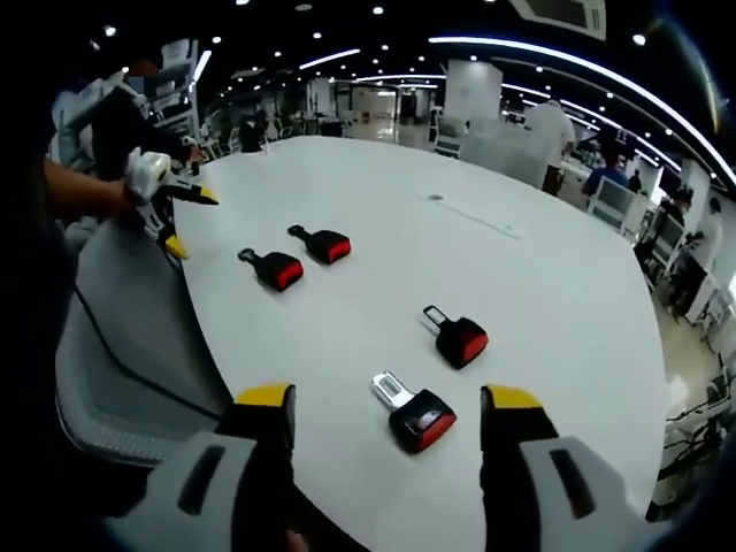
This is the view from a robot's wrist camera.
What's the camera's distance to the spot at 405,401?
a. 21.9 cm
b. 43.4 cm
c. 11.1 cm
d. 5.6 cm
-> a
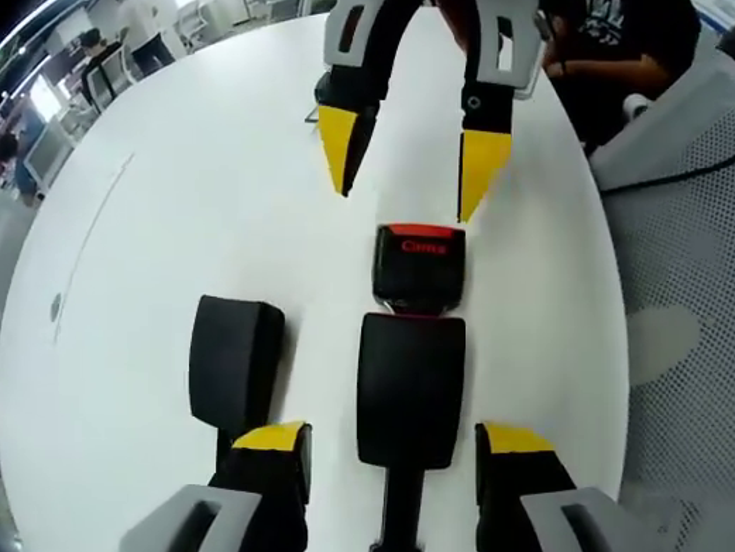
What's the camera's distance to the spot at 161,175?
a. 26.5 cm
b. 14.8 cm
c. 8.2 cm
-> a
